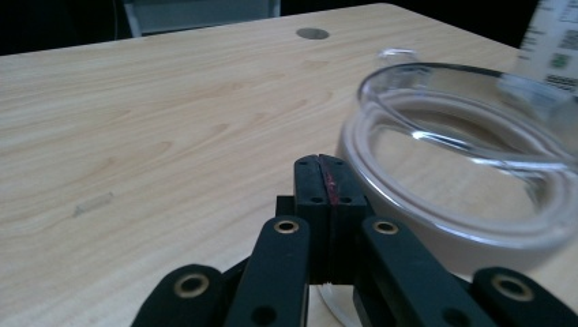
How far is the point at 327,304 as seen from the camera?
0.150 meters

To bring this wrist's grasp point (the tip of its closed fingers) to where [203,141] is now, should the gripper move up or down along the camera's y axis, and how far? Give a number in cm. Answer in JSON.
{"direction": "up", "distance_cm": 2.6}

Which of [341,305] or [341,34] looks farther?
[341,34]

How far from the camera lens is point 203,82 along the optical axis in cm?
31.0

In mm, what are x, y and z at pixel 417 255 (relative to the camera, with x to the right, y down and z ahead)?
(27, 19, 62)

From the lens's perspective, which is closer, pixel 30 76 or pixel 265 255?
pixel 265 255

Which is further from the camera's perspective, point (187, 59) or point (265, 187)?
point (187, 59)

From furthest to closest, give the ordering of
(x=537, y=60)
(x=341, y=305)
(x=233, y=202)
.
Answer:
(x=537, y=60) > (x=233, y=202) > (x=341, y=305)

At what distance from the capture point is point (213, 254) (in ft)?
0.550

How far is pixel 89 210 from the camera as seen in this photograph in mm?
184

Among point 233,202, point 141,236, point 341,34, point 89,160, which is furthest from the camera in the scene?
point 341,34

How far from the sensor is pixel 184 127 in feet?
0.827

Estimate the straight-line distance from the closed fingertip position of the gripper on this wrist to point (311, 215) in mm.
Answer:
34

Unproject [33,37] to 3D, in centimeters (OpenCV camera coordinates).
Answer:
(-104.2, -51.5, 119.7)

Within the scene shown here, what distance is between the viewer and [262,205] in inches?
7.70

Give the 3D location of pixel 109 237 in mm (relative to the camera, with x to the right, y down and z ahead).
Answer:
(-105, 43, 171)

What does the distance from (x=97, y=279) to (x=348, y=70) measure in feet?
1.028

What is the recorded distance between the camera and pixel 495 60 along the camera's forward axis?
40.2cm

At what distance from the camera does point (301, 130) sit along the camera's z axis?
25.9cm

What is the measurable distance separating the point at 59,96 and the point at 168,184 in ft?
0.559

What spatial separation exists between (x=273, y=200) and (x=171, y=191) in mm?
69

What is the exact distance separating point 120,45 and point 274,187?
0.303m

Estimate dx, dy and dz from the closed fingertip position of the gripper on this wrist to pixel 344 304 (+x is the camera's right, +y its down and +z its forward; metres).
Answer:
(0.018, 0.064, 0.037)

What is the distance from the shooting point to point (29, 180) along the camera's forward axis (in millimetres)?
199

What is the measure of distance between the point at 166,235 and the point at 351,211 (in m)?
0.134

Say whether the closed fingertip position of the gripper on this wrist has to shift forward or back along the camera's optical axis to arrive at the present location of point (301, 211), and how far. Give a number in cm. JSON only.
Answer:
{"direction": "back", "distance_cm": 3.4}

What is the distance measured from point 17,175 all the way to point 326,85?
0.895ft
